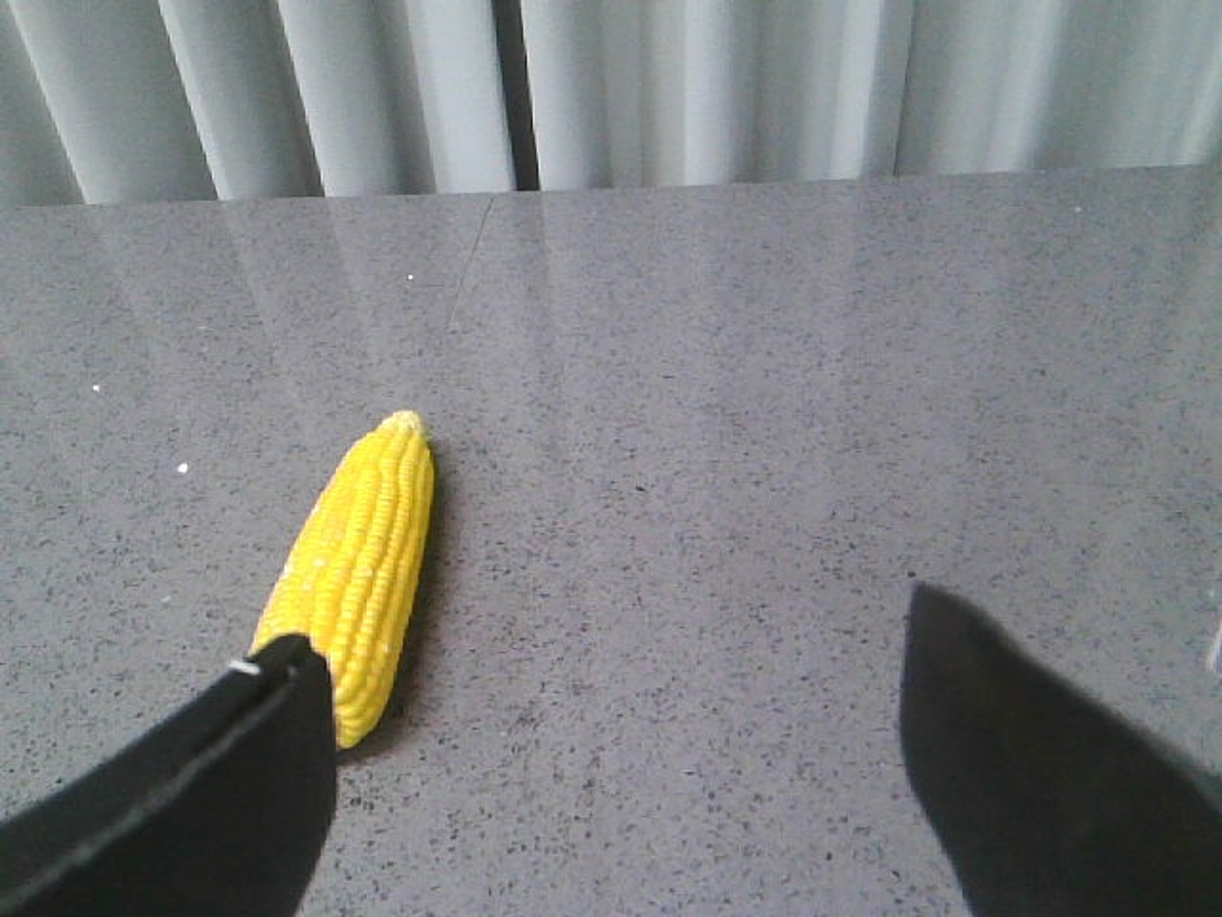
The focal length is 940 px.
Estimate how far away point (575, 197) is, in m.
0.73
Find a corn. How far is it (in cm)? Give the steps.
Pixel: (359, 572)
Edge pixels: (289, 558), (417, 591)
Apparent size = √((417 - 289)² + (591 - 558)²) = 132 px
True size ≈ 4.9 cm
Depth = focal length · true size / apparent size = 940 · 4.9 / 132 = 34.9 cm
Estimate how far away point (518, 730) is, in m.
0.34
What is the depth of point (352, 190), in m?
0.75
